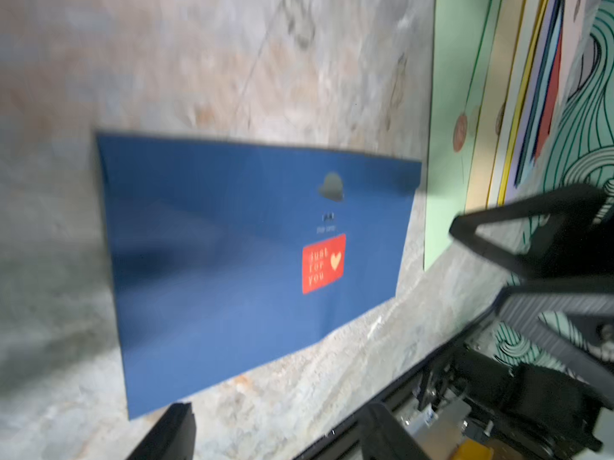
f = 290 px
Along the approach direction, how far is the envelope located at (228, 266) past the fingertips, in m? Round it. 0.06 meters
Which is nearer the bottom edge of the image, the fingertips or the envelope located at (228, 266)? The fingertips
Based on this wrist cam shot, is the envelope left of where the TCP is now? Yes
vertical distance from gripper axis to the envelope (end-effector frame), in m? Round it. 0.02 meters up
